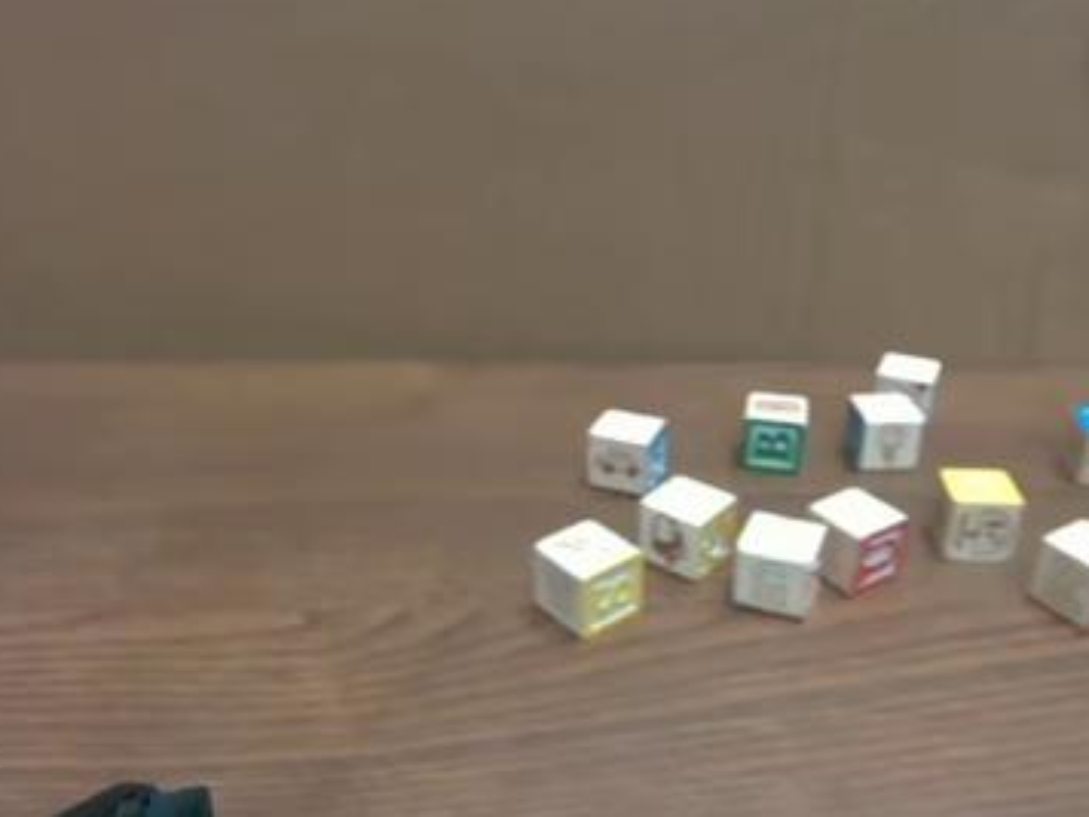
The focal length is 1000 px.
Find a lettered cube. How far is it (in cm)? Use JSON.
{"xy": [585, 555], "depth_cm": 38.2}
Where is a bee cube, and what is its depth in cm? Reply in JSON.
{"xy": [1081, 579], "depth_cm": 39.7}
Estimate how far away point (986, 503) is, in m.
0.43
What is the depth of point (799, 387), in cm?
59.8
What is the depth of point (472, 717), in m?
0.35
